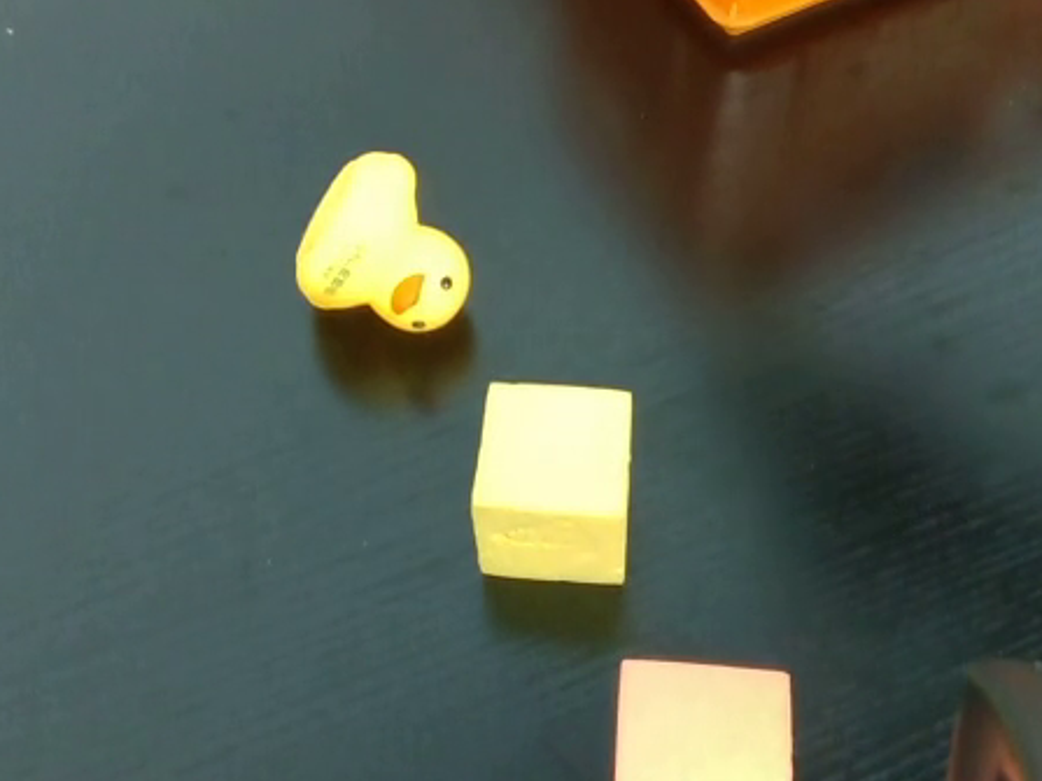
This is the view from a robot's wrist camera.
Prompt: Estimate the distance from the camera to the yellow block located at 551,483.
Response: 34.5 cm.

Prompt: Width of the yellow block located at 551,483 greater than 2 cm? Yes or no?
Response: Yes.

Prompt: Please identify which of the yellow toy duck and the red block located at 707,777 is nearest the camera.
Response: The red block.

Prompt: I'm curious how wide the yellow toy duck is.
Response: 4.7 cm.

